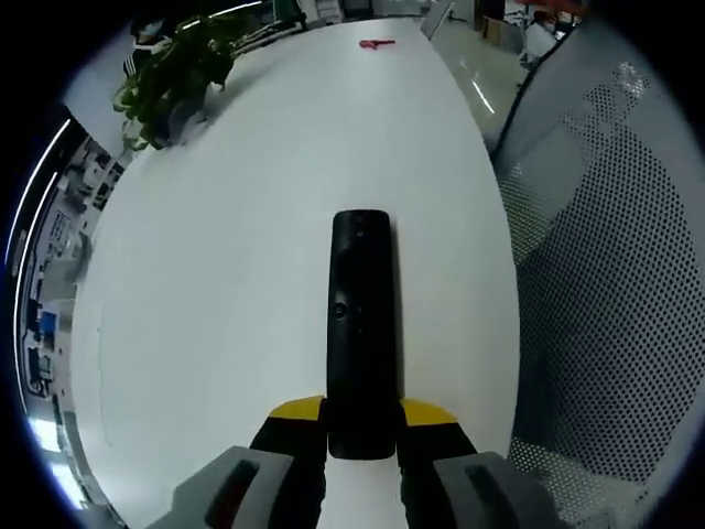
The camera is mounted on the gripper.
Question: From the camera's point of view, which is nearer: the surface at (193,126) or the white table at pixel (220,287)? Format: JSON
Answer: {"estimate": "white table at pixel (220,287)"}

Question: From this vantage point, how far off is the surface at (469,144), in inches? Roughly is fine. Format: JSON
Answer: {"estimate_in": 7}

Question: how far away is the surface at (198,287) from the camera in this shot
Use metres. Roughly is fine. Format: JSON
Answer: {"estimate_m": 0.17}

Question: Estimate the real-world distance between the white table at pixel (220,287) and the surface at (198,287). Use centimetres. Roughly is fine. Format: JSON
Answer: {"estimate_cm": 3}

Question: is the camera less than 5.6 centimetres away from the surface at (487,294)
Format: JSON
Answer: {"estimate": false}

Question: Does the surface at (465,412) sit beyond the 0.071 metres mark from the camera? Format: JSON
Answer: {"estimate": true}

